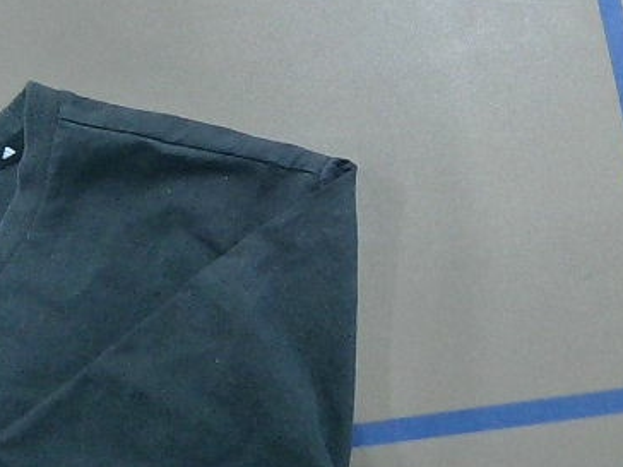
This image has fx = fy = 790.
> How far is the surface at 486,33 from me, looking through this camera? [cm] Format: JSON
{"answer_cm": 36.2}
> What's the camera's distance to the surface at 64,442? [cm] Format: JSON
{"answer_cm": 34.7}
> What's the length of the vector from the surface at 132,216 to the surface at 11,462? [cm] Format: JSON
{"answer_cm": 11.9}
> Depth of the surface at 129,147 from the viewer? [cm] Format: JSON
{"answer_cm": 35.7}
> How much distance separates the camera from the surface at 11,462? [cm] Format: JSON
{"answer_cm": 34.7}
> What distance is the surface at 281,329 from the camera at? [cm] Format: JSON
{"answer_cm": 34.1}
